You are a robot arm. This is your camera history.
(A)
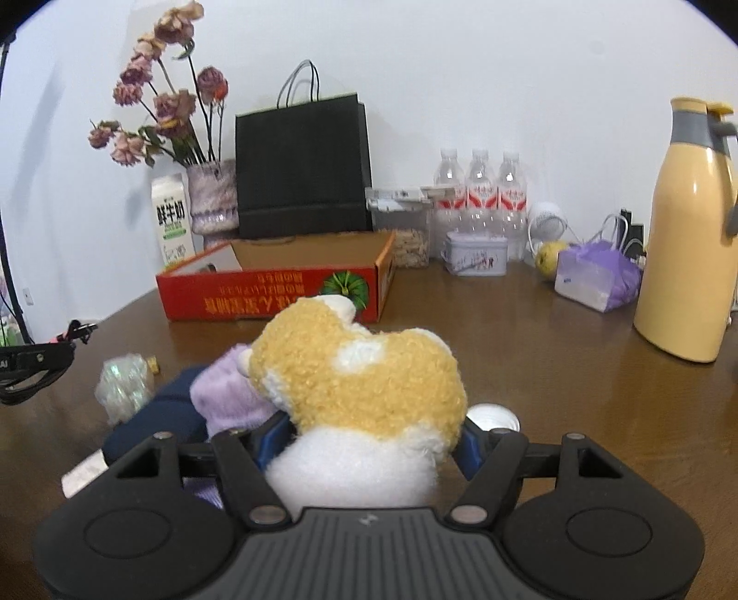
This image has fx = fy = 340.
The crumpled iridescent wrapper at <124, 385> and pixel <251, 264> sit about 44 cm from each other.
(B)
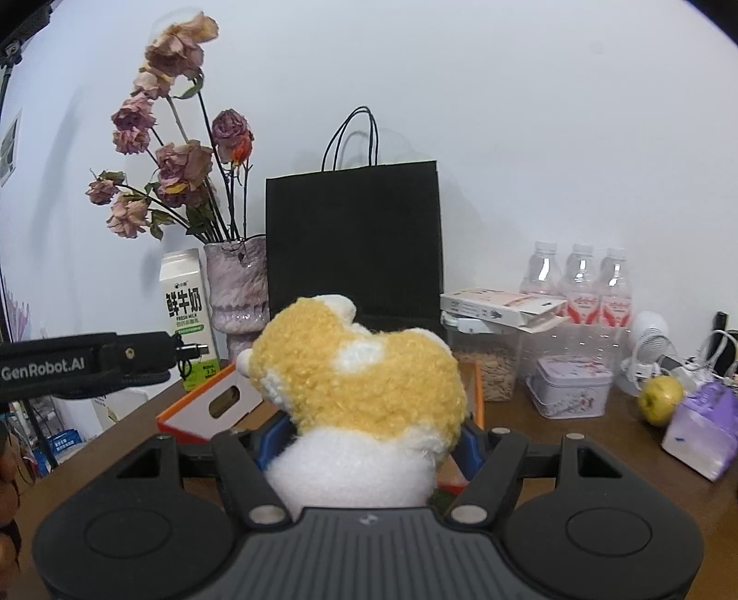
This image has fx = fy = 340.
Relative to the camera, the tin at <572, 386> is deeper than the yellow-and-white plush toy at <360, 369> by 28 cm.
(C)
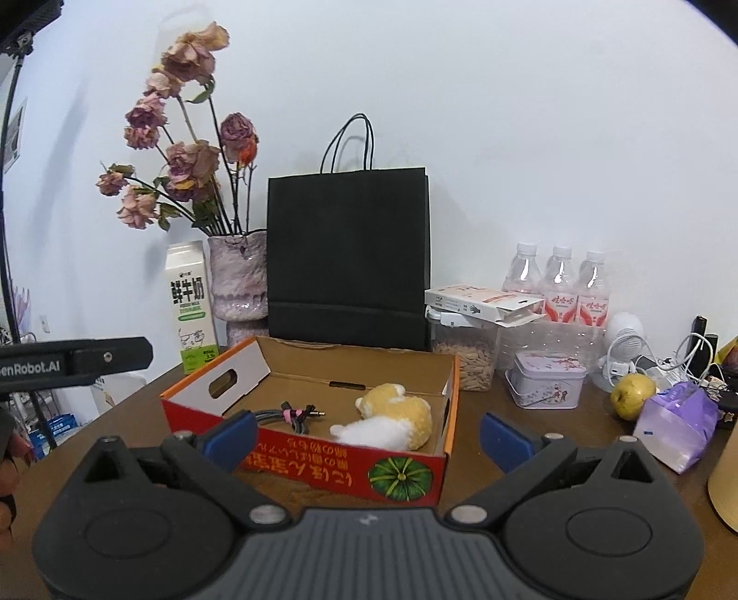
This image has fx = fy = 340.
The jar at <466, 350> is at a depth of 49 cm.
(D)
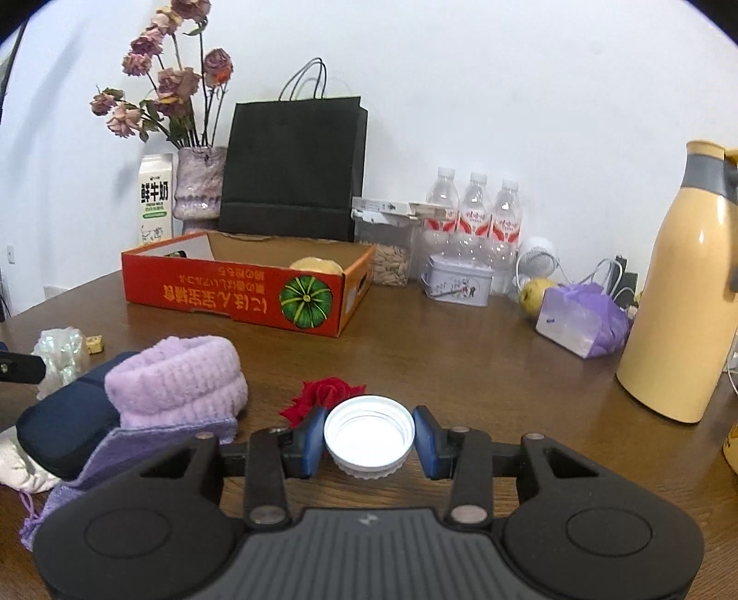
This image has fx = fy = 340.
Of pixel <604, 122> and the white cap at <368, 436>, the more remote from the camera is pixel <604, 122>.
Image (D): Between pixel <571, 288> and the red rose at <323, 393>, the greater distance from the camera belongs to pixel <571, 288>.
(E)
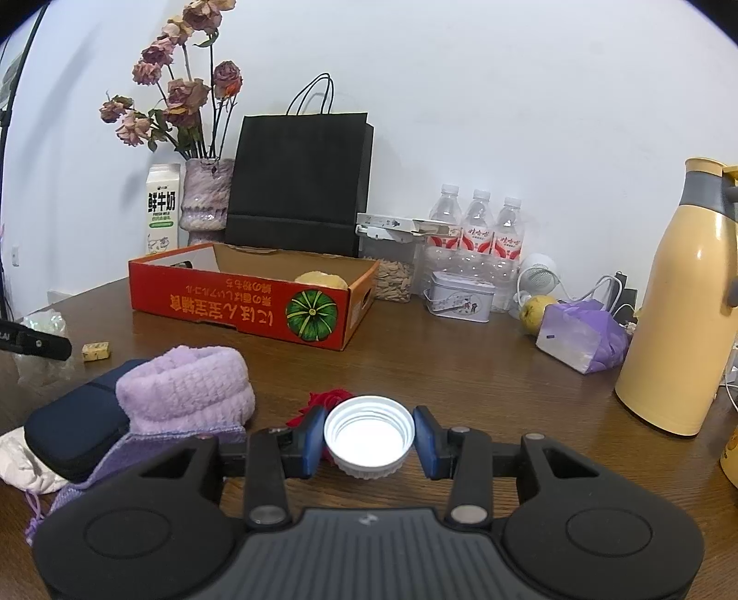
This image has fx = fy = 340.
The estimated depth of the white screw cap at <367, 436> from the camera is 13 cm.
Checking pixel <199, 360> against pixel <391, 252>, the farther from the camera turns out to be pixel <391, 252>.
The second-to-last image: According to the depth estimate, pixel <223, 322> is 37 cm from the camera.
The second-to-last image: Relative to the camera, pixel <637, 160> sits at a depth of 50 cm.
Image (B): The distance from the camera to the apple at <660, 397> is 32 cm.
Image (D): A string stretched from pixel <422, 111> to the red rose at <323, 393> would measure 60 cm.
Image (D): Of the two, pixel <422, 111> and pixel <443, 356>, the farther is pixel <422, 111>.
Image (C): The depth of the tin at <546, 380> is 43 cm.
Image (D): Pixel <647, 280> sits 30 cm from the camera.
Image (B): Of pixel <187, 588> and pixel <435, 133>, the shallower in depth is pixel <187, 588>.
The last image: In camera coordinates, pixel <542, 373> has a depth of 39 cm.
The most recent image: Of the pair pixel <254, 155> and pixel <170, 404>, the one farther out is pixel <254, 155>.
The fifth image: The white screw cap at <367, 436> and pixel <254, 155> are 60 cm apart.
